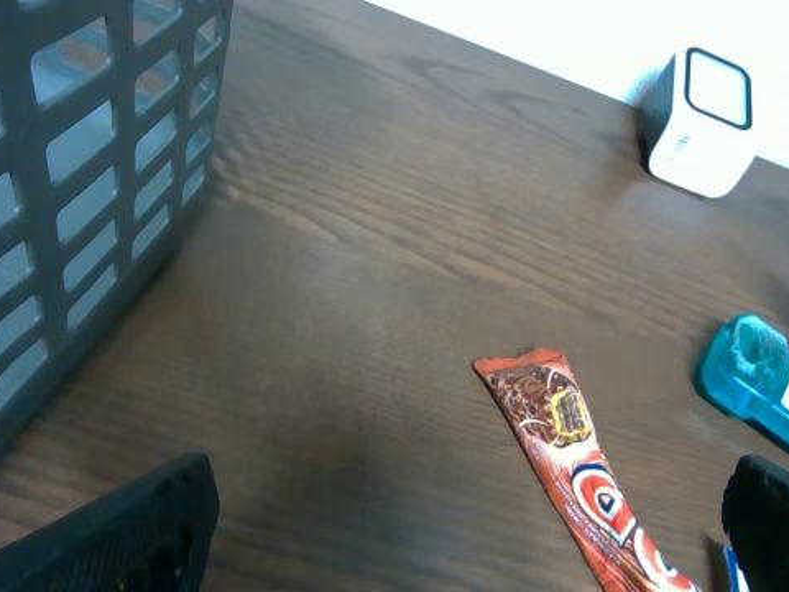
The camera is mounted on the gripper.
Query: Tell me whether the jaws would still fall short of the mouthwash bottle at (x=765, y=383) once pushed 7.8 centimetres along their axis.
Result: Yes
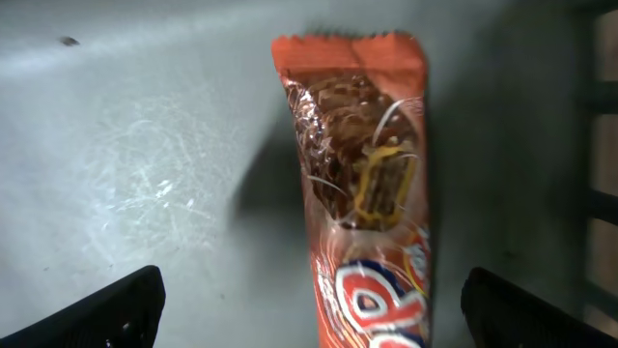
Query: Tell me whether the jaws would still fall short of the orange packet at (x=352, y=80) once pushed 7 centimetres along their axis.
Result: No
